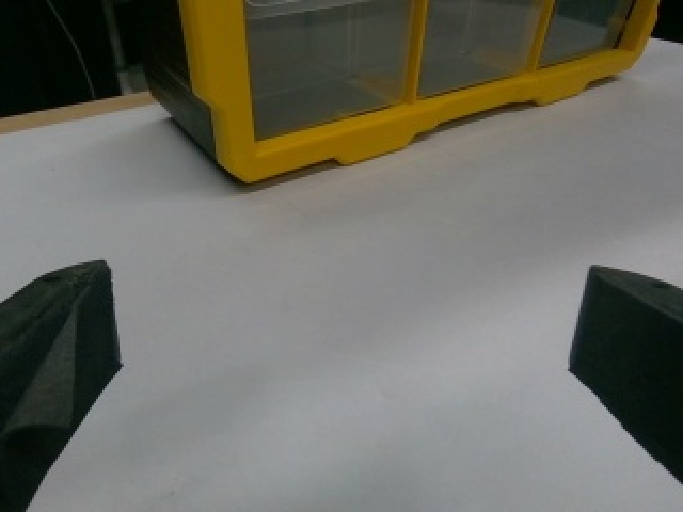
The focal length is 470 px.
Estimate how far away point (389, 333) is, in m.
0.183
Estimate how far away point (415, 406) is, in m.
0.157
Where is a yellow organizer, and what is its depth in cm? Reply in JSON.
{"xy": [297, 82], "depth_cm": 25.8}
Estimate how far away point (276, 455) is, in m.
0.144
